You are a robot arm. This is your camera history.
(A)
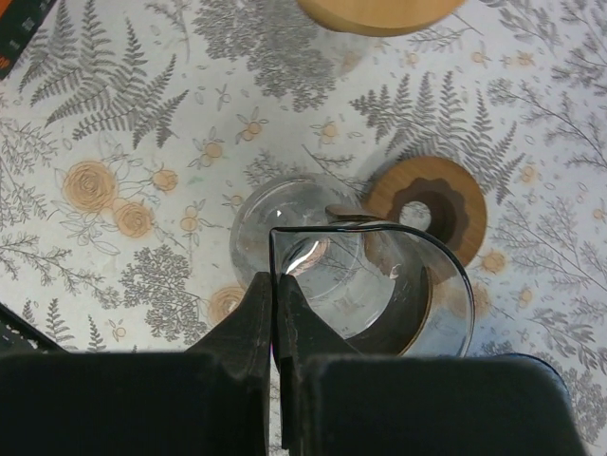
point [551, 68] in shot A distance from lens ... 36.2 centimeters
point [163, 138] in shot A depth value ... 31.2 centimeters
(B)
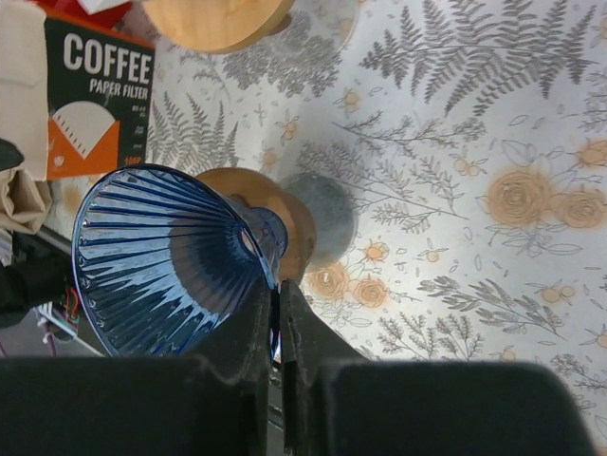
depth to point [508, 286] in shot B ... 33.0 centimeters
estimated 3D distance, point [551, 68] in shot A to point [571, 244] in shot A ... 15.4 centimeters
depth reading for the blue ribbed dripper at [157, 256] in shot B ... 18.3 centimeters
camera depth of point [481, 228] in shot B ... 33.2 centimeters
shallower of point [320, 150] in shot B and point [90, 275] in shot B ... point [90, 275] in shot B
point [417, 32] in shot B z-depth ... 32.6 centimeters
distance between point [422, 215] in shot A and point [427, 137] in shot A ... 6.5 centimeters
